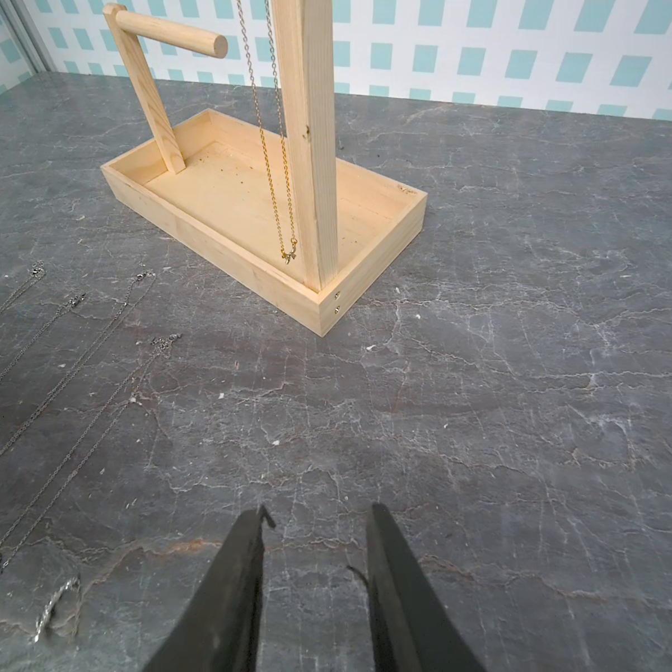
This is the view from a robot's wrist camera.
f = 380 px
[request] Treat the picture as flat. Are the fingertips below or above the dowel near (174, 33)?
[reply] Below
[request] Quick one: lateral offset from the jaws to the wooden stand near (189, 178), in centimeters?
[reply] 14.9 cm left
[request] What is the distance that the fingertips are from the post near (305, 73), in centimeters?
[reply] 18.5 cm
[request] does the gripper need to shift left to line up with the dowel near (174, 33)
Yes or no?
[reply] Yes
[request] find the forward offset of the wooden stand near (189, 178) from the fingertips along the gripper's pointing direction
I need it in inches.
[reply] 15.9 in
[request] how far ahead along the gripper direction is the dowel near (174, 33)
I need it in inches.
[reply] 12.1 in
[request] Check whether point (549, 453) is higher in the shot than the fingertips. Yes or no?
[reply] Yes
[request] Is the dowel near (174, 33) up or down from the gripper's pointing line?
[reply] Up
